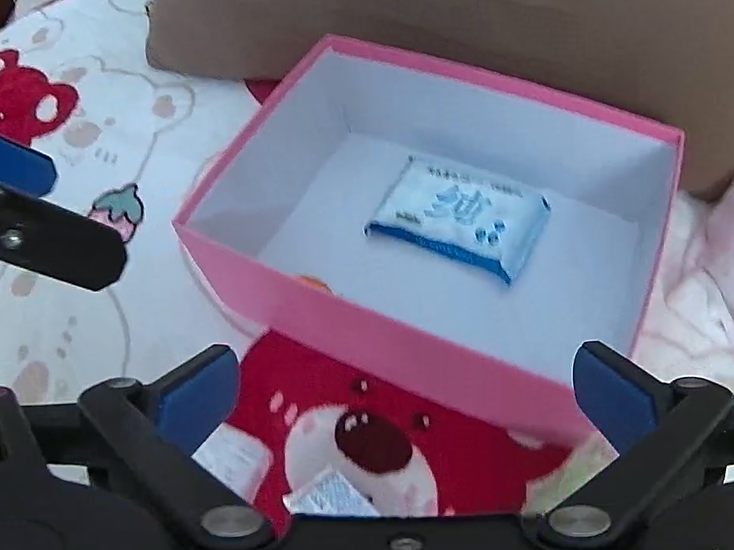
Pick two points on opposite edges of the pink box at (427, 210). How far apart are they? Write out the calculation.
Actual span ~ 22.6 cm
Endpoints: (373, 374), (475, 68)
Span in the image = sqrt((475 - 373)**2 + (374 - 68)**2) = 323 px
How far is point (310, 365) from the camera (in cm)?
40.0
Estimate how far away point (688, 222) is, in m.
0.449
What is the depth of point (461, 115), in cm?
45.3
